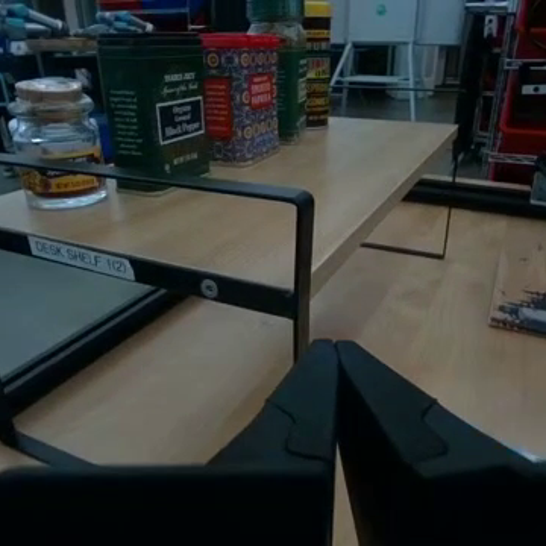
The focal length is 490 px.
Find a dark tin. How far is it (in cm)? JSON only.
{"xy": [153, 106], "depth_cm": 25.3}
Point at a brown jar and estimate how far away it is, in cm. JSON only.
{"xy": [56, 144], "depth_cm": 23.5}
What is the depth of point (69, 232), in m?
0.21
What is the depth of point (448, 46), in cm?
495.8
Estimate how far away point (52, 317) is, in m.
1.94
